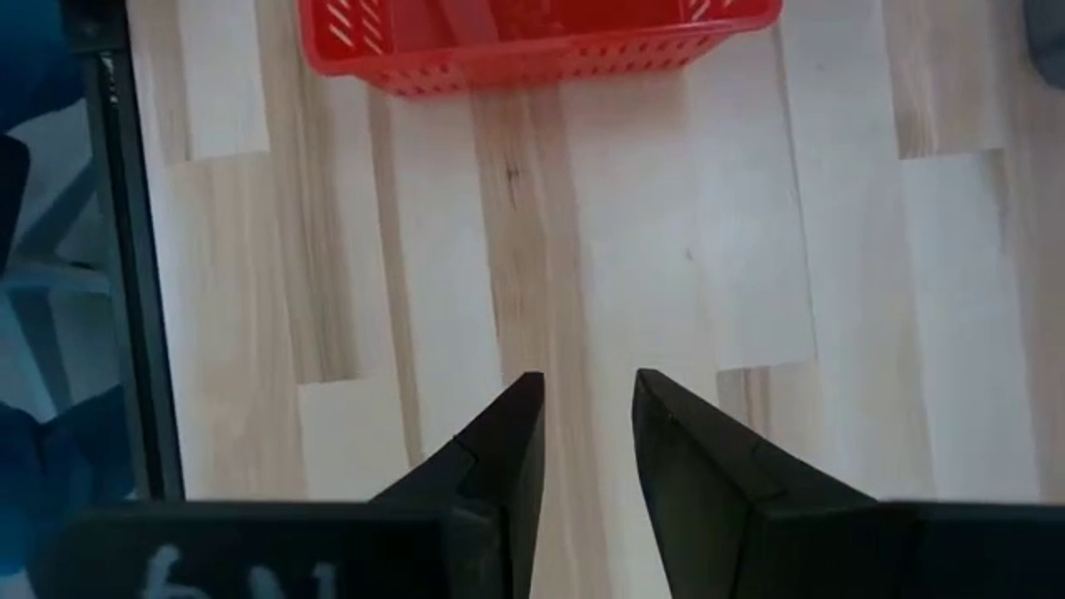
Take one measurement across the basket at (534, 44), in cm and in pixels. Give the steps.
Real size: about 14.0 cm
Edge pixels: (303, 48), (713, 48)
Size in the image = 713 - 303 = 410 px
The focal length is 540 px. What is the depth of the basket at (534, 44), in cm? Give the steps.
Depth = focal length * real size / size in the image = 540 * 14.0 / 410 = 18.4 cm
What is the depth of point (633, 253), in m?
0.227
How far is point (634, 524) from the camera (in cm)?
22.6
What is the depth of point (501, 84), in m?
0.221
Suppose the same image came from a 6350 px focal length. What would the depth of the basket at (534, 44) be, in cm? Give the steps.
Depth = focal length * real size / size in the image = 6350 * 14.0 / 410 = 216.8 cm
